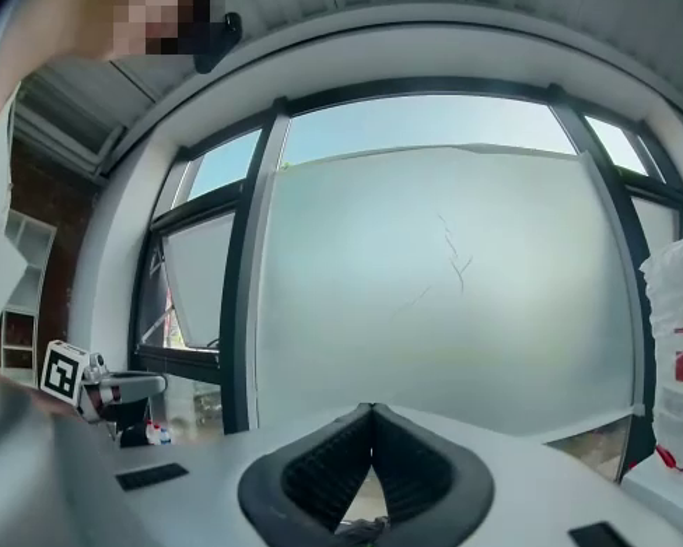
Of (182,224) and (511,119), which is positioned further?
(182,224)

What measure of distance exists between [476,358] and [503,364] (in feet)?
0.334

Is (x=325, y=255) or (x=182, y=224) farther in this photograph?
(x=182, y=224)

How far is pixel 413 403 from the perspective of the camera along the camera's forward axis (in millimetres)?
604

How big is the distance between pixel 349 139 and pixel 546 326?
3.841 feet

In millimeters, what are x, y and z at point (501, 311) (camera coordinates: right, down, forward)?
(547, 121, 593)

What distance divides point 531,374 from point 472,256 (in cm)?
47.8

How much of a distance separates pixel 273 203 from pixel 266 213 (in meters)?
0.059

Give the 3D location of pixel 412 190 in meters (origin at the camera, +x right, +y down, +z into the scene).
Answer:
(0.273, -0.335, 0.793)

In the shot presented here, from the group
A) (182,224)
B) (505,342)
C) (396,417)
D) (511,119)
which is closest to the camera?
(396,417)

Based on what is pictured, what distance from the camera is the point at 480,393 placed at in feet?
1.787

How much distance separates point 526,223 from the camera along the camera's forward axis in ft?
2.071

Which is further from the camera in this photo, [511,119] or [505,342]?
[511,119]

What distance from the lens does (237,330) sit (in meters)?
0.741

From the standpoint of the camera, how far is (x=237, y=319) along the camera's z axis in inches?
29.41

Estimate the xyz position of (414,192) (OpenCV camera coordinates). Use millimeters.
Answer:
(283, -328, 788)

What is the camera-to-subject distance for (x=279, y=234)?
91.8cm

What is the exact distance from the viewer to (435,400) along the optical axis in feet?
1.918

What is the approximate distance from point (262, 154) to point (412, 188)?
713mm

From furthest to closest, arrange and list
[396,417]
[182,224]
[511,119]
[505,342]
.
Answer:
[182,224] > [511,119] > [505,342] > [396,417]

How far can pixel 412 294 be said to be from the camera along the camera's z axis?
699mm

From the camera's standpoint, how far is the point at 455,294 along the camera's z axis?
2.149 feet

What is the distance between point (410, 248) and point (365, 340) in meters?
0.370
